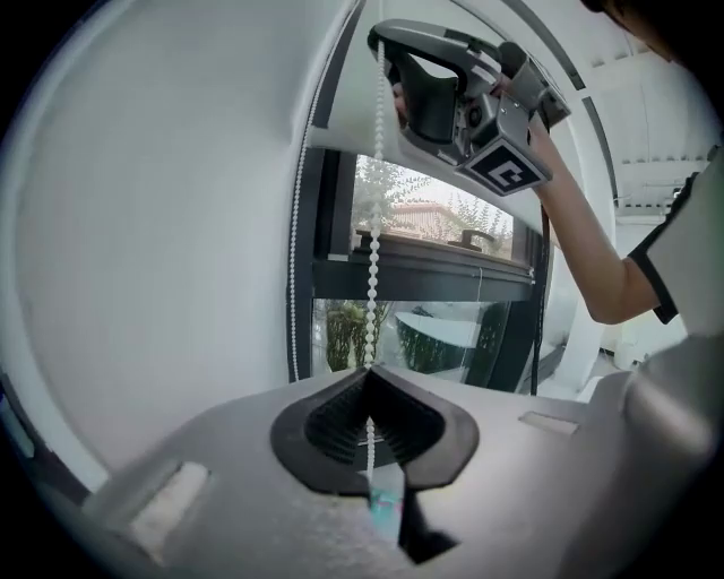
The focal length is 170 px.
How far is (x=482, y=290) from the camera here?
1.223ft

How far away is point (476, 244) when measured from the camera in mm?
408

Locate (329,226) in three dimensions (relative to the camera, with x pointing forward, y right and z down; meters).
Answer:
(0.256, -0.052, -0.094)

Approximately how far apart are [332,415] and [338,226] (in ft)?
0.807

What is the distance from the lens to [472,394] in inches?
2.48

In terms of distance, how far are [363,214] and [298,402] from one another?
0.948ft

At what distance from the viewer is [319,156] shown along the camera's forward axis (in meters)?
0.199

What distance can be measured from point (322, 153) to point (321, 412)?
280 mm

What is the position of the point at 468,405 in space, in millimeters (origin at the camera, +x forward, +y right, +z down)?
(56, 44, 49)

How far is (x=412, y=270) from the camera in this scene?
306 mm

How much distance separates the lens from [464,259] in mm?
340

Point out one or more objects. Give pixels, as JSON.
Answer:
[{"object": "chain", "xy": [375, 260]}]

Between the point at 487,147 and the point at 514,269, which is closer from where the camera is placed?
the point at 487,147

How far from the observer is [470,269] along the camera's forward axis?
1.144 ft

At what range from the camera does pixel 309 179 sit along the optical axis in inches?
7.89

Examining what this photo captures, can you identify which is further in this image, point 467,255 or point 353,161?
point 467,255

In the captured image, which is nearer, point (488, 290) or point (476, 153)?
point (476, 153)

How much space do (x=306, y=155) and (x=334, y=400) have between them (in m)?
0.269
